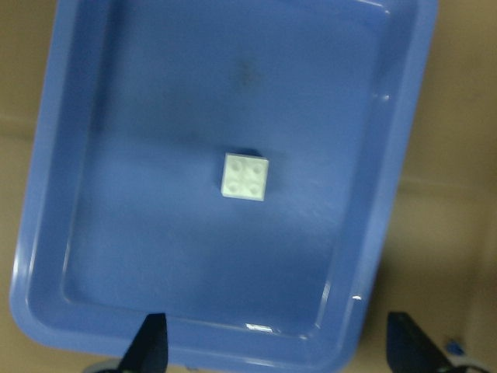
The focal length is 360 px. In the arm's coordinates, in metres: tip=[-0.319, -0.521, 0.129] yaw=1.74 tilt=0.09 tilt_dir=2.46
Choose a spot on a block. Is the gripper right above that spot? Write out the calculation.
Block: pixel (245, 171)
Spot straight below the gripper: (254, 248)
Error right in the picture ~ -0.007 m
Error up in the picture ~ 0.065 m
Picture right, in the arm's axes = (cos(yaw), sin(yaw)) = (cos(1.74), sin(1.74)) = (-0.168, 0.986)
Picture up, in the arm's axes = (-sin(yaw), cos(yaw)) = (-0.986, -0.168)
Move = error right * picture right + error up * picture up = -0.007 * (-0.168, 0.986) + 0.065 * (-0.986, -0.168) = (-0.063, -0.018) m
New position = tip + move = (-0.319, -0.521) + (-0.063, -0.018) = (-0.382, -0.539) m
Length of the move = sqrt((-0.063)**2 + (-0.018)**2) = 0.066 m
Lined up (within 0.02 m)? 0.066 >= 0.02, so no
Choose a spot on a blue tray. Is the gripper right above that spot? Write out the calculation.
Blue tray: pixel (161, 87)
Spot straight below the gripper: (254, 248)
Error right in the picture ~ -0.071 m
Error up in the picture ~ 0.132 m
Picture right, in the arm's axes = (cos(yaw), sin(yaw)) = (cos(1.74), sin(1.74)) = (-0.168, 0.986)
Picture up, in the arm's axes = (-sin(yaw), cos(yaw)) = (-0.986, -0.168)
Move = error right * picture right + error up * picture up = -0.071 * (-0.168, 0.986) + 0.132 * (-0.986, -0.168) = (-0.118, -0.092) m
New position = tip + move = (-0.319, -0.521) + (-0.118, -0.092) = (-0.437, -0.613) m
Length of the move = sqrt((-0.118)**2 + (-0.092)**2) = 0.150 m
Lined up (within 0.02 m)? 0.150 >= 0.02, so no
